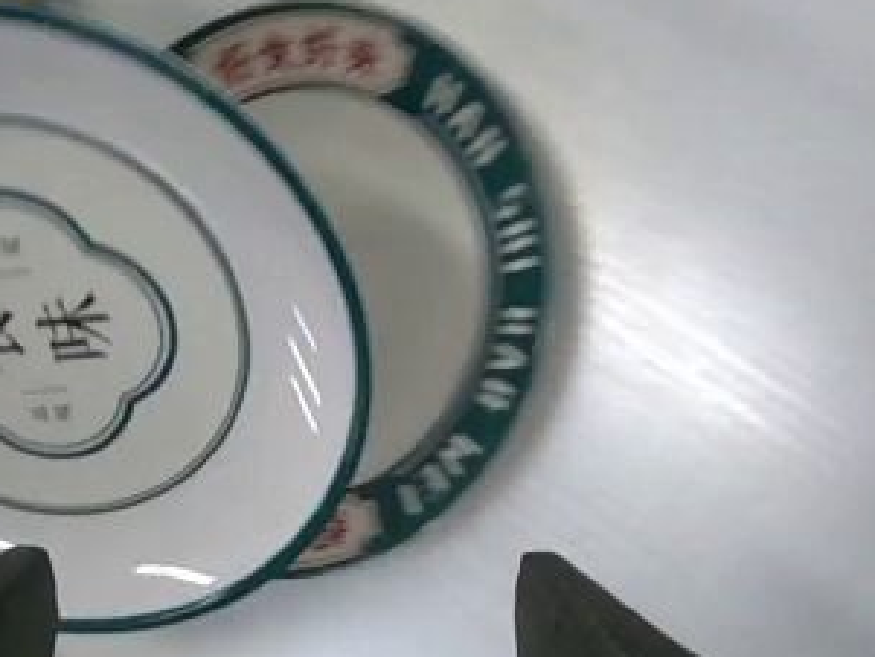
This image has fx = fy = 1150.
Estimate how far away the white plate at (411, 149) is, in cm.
35.6
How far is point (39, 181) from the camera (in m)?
0.27
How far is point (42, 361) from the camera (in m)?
0.30
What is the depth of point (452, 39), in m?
0.35
